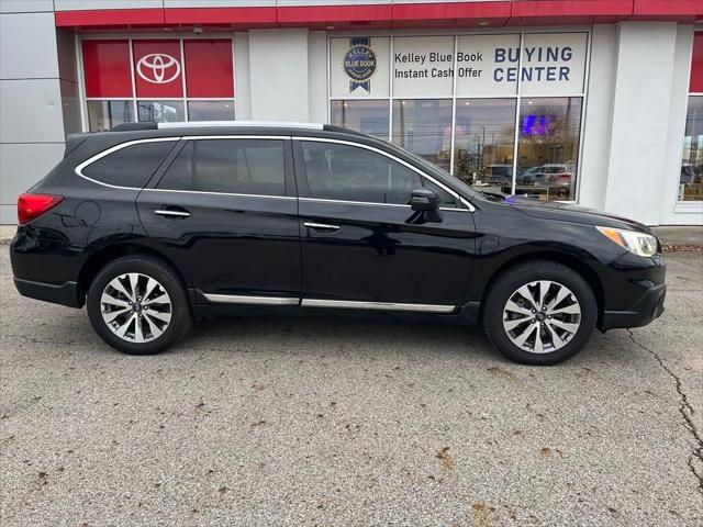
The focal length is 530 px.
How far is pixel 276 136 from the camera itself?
4.17 meters

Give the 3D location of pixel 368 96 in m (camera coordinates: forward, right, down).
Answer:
(11.16, 0.36, -3.51)

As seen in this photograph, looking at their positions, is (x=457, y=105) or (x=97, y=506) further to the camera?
(x=457, y=105)

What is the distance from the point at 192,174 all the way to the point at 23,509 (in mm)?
2537

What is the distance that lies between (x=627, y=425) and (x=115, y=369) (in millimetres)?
3521

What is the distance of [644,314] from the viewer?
3.96 m

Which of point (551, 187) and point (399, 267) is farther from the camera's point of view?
point (551, 187)

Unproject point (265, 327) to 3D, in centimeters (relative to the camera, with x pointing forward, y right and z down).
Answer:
(495, -80, 60)

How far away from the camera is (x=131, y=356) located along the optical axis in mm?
4250

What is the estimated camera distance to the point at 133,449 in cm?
291

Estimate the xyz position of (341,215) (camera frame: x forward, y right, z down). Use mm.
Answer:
(3998, -78, -359)

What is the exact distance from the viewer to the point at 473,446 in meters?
2.97

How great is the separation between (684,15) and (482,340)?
8.70 metres

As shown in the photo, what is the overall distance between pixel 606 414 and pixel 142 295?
134 inches

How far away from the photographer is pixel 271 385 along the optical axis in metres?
3.71

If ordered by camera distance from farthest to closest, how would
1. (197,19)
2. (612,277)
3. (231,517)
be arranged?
(197,19) > (612,277) > (231,517)

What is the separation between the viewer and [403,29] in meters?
10.7

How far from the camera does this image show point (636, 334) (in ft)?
15.9

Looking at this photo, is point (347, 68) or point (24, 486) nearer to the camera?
point (24, 486)

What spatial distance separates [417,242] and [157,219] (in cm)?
199

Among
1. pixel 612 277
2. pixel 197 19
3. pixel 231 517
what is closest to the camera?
pixel 231 517

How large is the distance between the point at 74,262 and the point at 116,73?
8.83 metres

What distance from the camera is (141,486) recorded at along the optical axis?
260cm
